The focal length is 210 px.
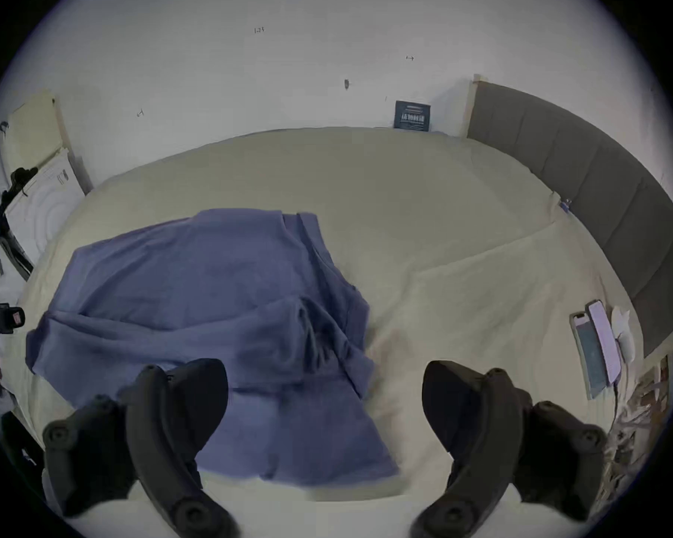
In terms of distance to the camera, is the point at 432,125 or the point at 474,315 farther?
the point at 432,125

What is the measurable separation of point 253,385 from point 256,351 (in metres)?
0.035

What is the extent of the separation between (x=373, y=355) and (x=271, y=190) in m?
0.333

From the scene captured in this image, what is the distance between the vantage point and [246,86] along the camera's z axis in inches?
23.55

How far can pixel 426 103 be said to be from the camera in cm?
72.6

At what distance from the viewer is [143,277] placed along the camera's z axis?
0.240 metres

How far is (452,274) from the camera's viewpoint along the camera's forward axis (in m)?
0.251

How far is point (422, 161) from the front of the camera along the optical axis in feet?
1.569

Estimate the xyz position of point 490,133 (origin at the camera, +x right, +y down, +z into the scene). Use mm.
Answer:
(646, -553, 602)

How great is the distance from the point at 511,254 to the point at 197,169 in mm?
781

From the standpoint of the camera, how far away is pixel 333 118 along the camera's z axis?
0.773 meters

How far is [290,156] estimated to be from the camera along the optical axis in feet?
1.619

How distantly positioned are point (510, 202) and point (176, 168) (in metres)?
0.985

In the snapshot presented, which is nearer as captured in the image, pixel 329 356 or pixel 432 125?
pixel 329 356

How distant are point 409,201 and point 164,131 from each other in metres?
1.119

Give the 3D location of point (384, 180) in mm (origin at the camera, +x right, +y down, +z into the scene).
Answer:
(98, -179, 398)

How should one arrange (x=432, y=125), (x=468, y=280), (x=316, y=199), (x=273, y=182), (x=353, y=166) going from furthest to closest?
1. (x=432, y=125)
2. (x=353, y=166)
3. (x=273, y=182)
4. (x=316, y=199)
5. (x=468, y=280)

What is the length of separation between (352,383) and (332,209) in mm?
256

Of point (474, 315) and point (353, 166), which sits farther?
point (353, 166)

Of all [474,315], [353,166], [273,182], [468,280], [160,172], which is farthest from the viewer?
[160,172]

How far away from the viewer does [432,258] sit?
26.9cm

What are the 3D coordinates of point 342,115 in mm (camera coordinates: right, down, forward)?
(34, -669, 765)

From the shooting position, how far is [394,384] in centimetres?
17.6
